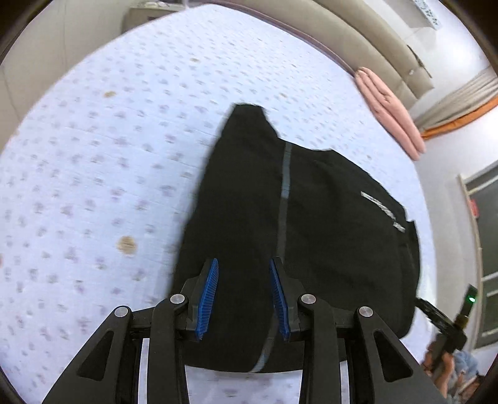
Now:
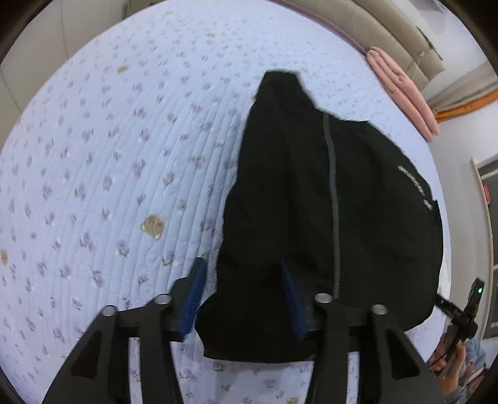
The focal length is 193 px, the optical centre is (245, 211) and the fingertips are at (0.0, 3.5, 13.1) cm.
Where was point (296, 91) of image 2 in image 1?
[260, 123]
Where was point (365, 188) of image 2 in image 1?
[317, 219]
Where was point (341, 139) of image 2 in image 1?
[300, 168]
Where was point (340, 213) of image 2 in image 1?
[287, 243]
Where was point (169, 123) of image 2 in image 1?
[145, 152]
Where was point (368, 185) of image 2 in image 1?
[322, 216]
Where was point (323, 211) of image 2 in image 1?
[270, 241]
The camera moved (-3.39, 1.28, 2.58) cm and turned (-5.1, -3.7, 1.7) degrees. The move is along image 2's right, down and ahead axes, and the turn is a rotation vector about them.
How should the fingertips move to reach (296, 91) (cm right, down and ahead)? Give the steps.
Same point in image 1: (260, 123)
Lens distortion: too large to triangulate
Estimated depth ≈ 20.6 cm
Right of the camera ≈ 6.6 cm
Down from the camera ≈ -15.4 cm
From the fingertips = (right, down, depth) - fingertips = (6.6, -15.4, 20.6) - (0.0, 3.5, 13.1) = (6.6, -18.9, 7.5) cm
Would closing now pinch that exact spot? no
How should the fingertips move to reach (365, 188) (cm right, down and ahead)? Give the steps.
Same point in image 1: (317, 219)
Lens distortion: too large to triangulate
Estimated depth ≈ 17.9 cm
Right of the camera ≈ 13.0 cm
Down from the camera ≈ -2.5 cm
From the fingertips = (right, down, depth) - fingertips = (13.0, -2.5, 17.9) - (0.0, 3.5, 13.1) = (13.0, -6.0, 4.8) cm
Would closing now pinch that exact spot? no
